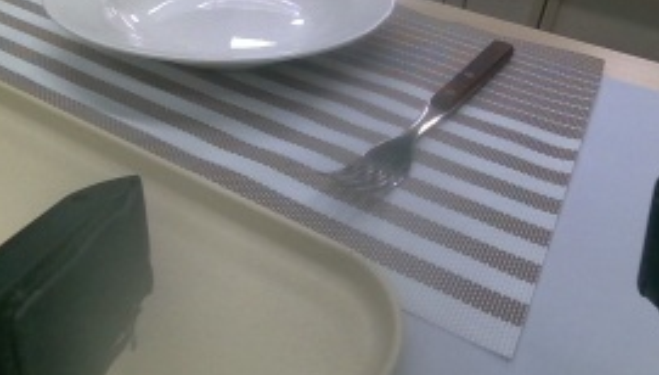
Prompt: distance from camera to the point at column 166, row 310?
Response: The depth is 18.1 cm.

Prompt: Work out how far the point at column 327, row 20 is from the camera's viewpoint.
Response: I'd estimate 33.9 cm.

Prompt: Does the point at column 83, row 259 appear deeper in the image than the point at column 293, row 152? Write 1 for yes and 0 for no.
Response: 0

